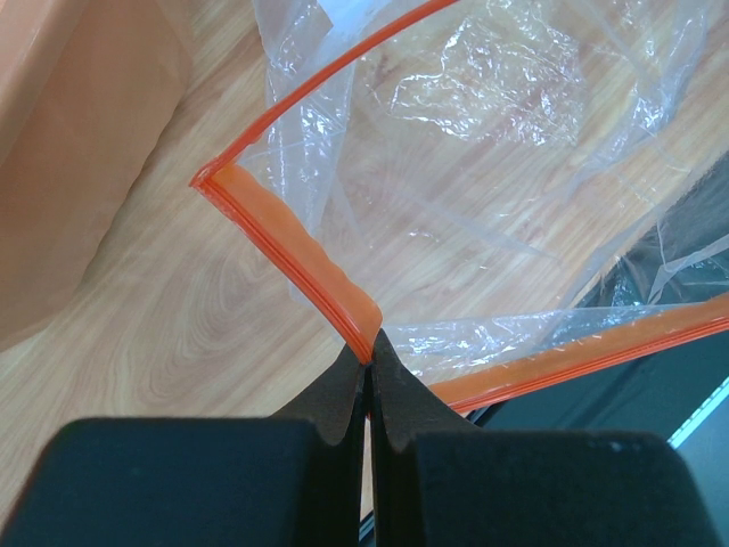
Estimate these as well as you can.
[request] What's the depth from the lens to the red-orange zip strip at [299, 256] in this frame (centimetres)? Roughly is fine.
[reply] Around 10 centimetres
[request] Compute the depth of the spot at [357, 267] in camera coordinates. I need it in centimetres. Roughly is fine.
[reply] Around 28 centimetres
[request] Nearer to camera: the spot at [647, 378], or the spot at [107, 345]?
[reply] The spot at [107, 345]
